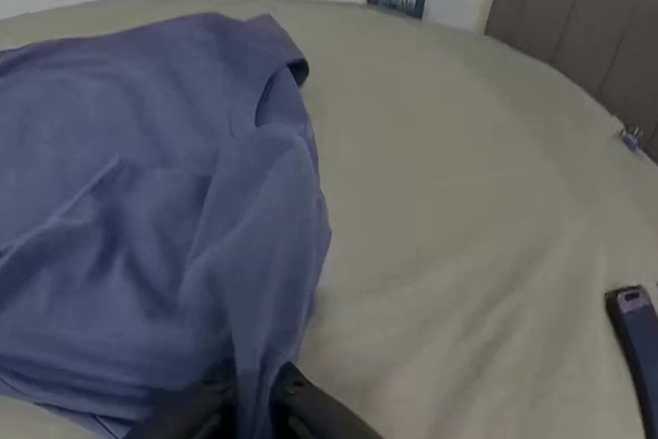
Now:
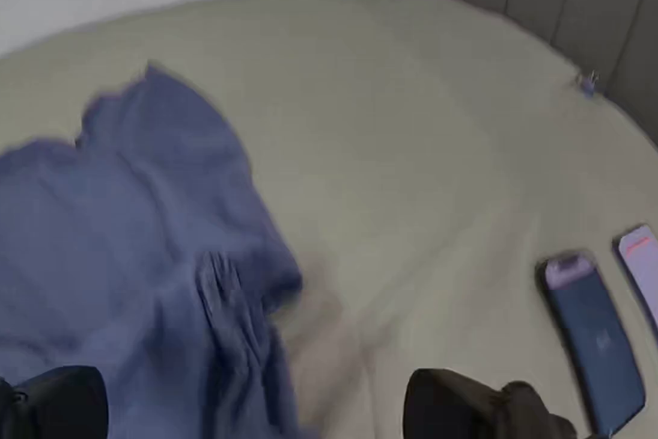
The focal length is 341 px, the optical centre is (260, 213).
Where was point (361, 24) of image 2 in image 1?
[420, 46]
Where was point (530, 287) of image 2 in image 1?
[603, 315]
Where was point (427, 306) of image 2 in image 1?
[523, 322]
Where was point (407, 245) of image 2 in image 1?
[499, 257]
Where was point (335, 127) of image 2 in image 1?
[414, 129]
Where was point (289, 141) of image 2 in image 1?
[370, 133]
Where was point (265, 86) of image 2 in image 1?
[336, 79]
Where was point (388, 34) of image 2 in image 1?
[448, 59]
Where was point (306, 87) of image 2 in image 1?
[379, 88]
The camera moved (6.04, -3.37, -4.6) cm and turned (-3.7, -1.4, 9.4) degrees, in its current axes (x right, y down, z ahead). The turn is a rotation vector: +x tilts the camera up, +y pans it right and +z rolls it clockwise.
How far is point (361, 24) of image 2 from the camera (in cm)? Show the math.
Match in image 1: (420, 46)
Lens distortion: too large to triangulate
Depth ≈ 53.4 cm
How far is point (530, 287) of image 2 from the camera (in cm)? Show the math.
Match in image 1: (603, 315)
Lens distortion: too large to triangulate
Depth ≈ 20.0 cm
